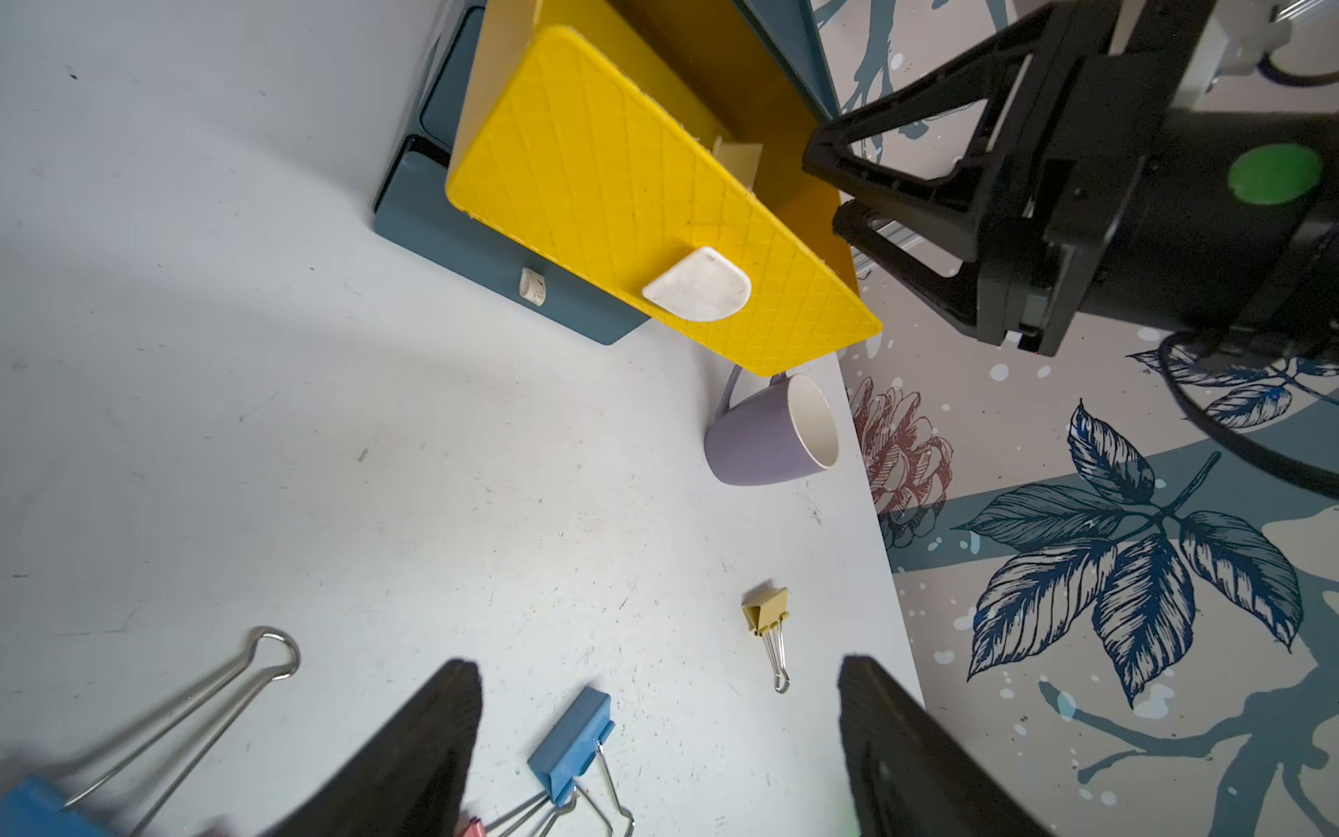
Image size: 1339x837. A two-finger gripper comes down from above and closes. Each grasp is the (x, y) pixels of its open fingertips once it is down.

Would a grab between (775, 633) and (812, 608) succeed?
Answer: No

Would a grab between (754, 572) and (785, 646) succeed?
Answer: Yes

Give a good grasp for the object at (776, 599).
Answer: [[738, 590], [790, 631]]

